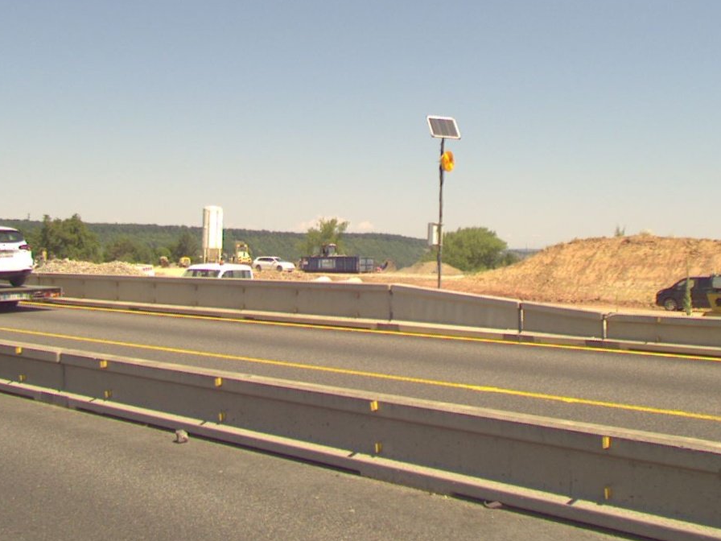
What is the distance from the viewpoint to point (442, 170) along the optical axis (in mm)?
14086

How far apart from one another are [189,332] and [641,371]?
25.4ft

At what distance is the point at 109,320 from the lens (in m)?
16.7

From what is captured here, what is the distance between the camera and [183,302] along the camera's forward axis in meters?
17.4

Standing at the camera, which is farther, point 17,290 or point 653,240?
point 653,240

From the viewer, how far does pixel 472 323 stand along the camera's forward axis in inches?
504

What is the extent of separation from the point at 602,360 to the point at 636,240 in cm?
5162

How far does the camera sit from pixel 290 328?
14.6 m

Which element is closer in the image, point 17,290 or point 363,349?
point 363,349

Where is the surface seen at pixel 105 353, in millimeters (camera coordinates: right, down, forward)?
(-3585, 1117, 11175)

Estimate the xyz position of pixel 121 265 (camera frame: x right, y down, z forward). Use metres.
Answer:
(-14.35, -0.31, 47.58)

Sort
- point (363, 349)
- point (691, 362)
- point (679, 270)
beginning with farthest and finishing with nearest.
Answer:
point (679, 270)
point (363, 349)
point (691, 362)

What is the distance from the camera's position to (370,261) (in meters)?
73.7

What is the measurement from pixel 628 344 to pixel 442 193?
14.1ft

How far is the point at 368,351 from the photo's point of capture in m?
11.2

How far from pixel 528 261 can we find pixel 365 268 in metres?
16.5

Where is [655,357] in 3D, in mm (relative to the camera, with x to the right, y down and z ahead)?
(3762, 1076, 10503)

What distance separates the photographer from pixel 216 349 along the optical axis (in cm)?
1151

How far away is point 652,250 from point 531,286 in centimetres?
858

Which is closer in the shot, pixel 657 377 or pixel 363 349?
pixel 657 377

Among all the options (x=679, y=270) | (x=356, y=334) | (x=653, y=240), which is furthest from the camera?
(x=653, y=240)

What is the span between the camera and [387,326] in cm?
1379

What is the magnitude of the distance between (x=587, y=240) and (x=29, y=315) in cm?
5029
